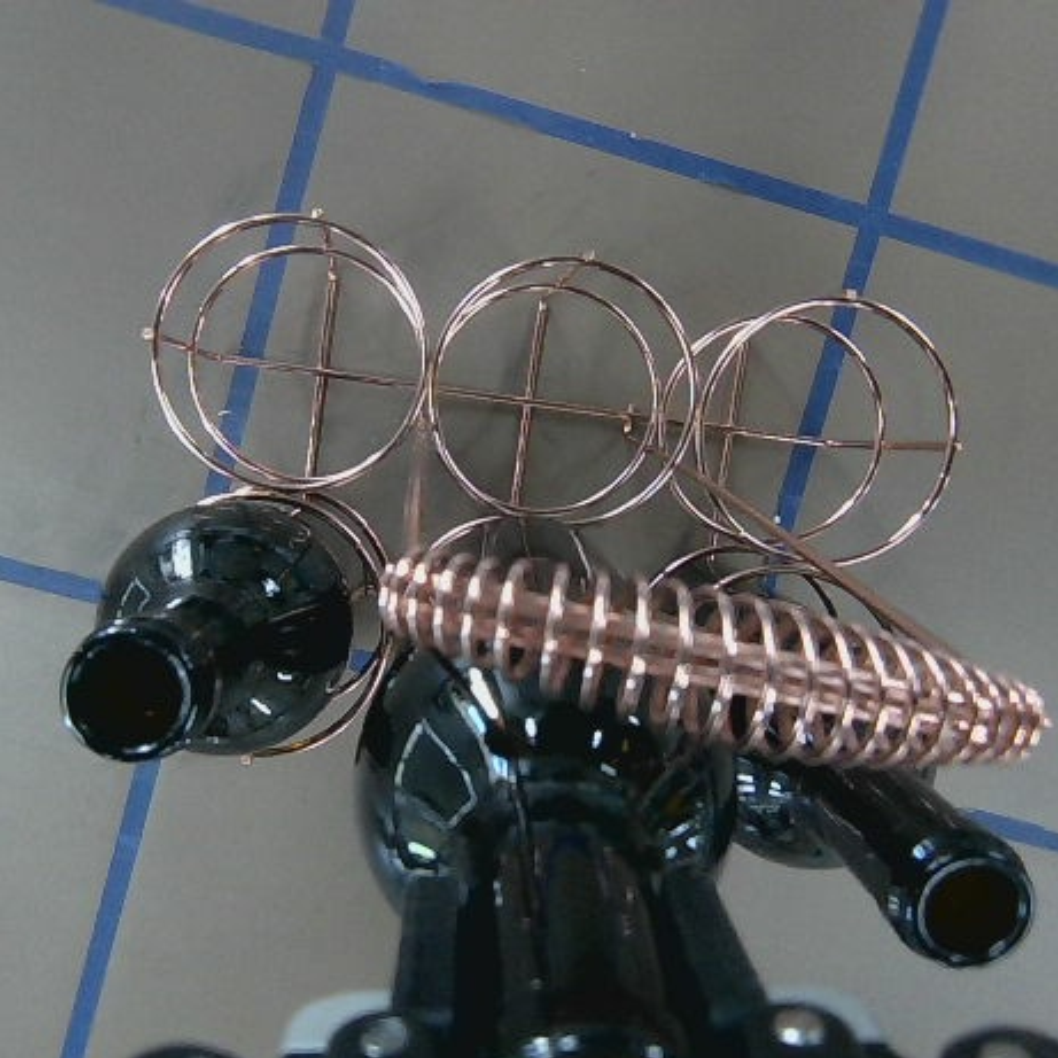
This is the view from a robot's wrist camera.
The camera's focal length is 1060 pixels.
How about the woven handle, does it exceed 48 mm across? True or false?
false

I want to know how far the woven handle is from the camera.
about 137 mm

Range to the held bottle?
about 165 mm

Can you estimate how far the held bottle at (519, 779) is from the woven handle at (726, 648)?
about 45 mm

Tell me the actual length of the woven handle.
about 93 mm

